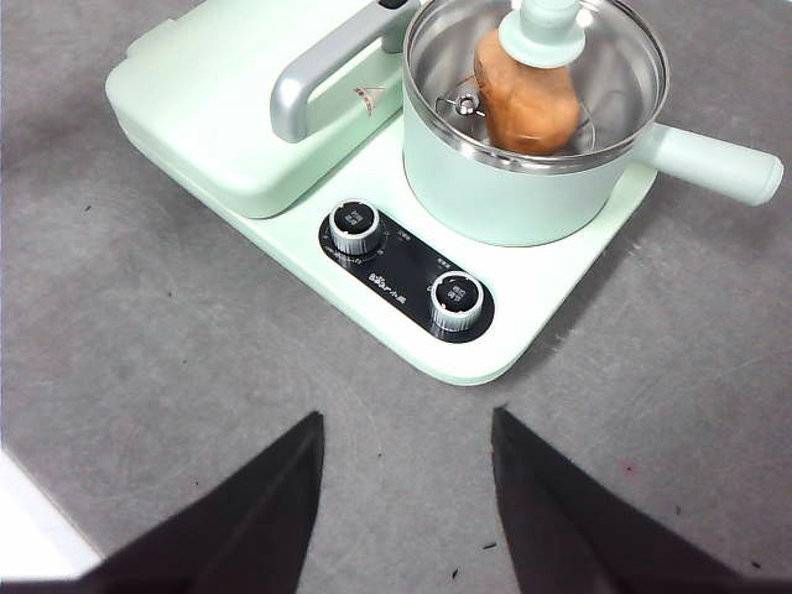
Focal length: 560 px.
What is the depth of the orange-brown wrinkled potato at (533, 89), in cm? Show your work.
Physical size: about 5.3 cm
Edge pixels: (485, 101), (572, 81)
Apparent size = sqrt((572 - 485)^2 + (101 - 81)^2) = 89 px
Distance from the camera = focal length * physical size / apparent size = 560 * 5.3 / 89 = 33.3 cm
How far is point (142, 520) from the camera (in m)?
0.350
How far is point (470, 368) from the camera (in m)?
0.341
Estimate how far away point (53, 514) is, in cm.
35.0
